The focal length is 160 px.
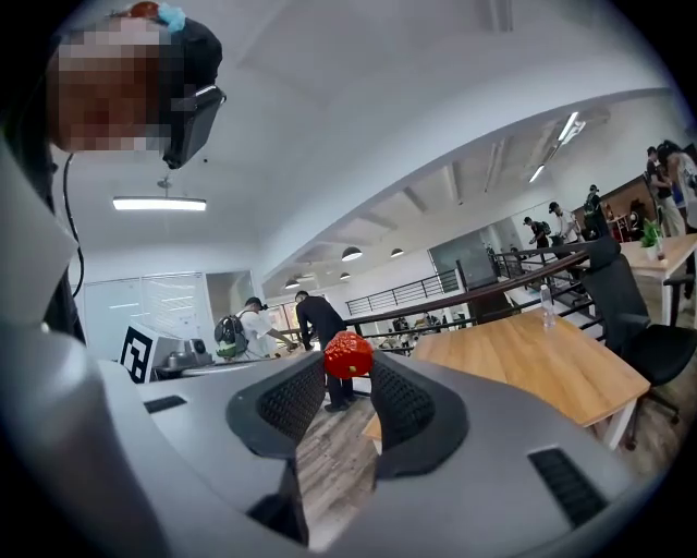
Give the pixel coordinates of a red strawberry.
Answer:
(349, 355)

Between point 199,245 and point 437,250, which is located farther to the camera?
point 437,250

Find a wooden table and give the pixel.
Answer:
[523, 355]

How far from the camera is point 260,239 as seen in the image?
2.809 meters

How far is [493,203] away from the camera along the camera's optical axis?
408.6 centimetres

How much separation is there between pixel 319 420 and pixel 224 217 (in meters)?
3.402

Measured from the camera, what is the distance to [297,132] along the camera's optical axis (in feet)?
5.478

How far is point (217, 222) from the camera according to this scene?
7.810 feet

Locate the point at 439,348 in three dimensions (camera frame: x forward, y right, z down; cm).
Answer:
(92.8, 57.4, 46.8)

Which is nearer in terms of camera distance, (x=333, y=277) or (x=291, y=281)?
(x=291, y=281)

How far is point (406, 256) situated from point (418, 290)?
1.357 meters

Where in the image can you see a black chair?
(626, 317)

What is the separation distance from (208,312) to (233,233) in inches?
56.52

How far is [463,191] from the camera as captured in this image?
4128 mm

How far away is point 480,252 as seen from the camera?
4.681 meters

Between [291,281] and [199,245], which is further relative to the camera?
[291,281]

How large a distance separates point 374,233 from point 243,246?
165.49 inches

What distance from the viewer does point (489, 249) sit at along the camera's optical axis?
4475mm

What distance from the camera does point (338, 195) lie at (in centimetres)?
161.4

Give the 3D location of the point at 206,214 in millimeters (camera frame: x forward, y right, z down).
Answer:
(2191, -2462, -1051)
